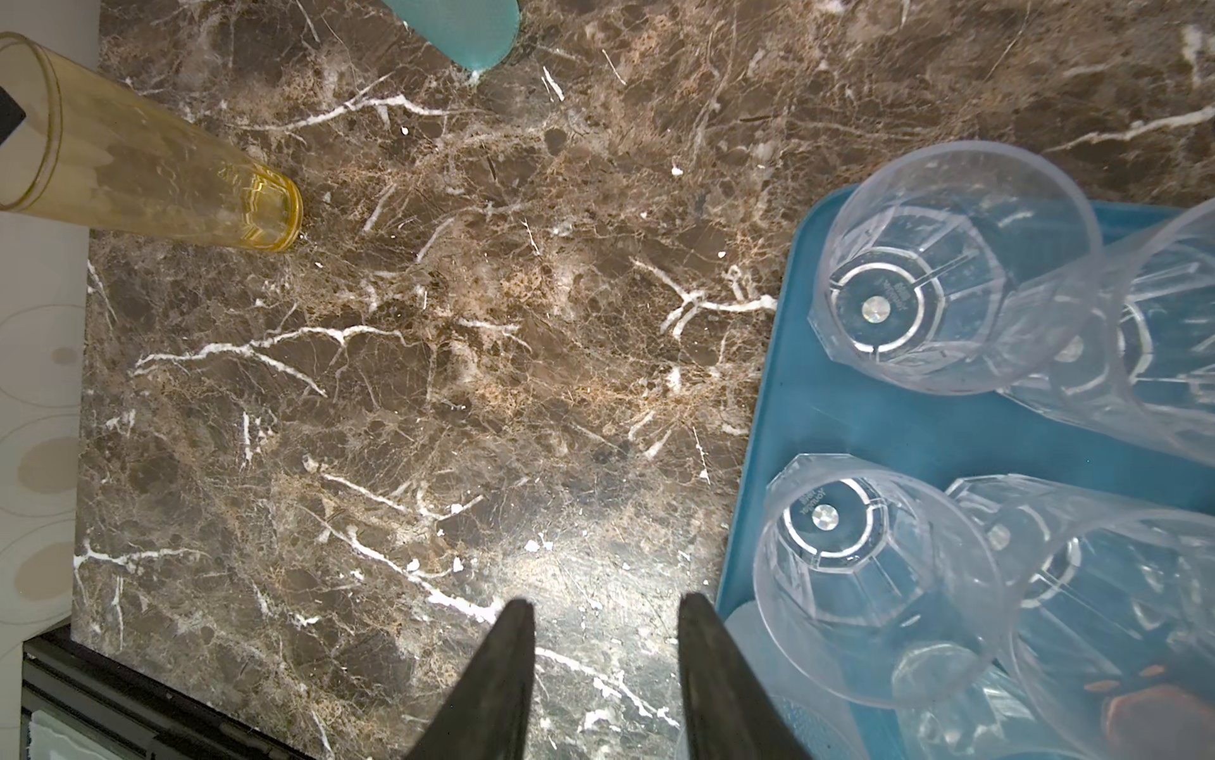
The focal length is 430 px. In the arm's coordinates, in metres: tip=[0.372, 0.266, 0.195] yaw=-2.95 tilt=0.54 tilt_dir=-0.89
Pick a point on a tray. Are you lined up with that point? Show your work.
Tray: at (854, 427)
Spot straight below the gripper: (685, 465)
Error right in the picture ≈ 0.095 m
Error up in the picture ≈ 0.025 m
Picture right, in the arm's axes = (cos(yaw), sin(yaw)) = (cos(-2.95), sin(-2.95)) = (-0.982, -0.190)
Picture up, in the arm's axes = (-sin(yaw), cos(yaw)) = (0.190, -0.982)
Move = error right × picture right + error up × picture up = 0.095 × (-0.982, -0.190) + 0.025 × (0.190, -0.982) = (-0.089, -0.043) m
New position = tip + move = (0.372, 0.266) + (-0.089, -0.043) = (0.283, 0.223) m
Distance to move = √((-0.089)² + (-0.043)²) = 0.099 m
Lined up (within 0.02 m)? 0.099 ≥ 0.02, so no
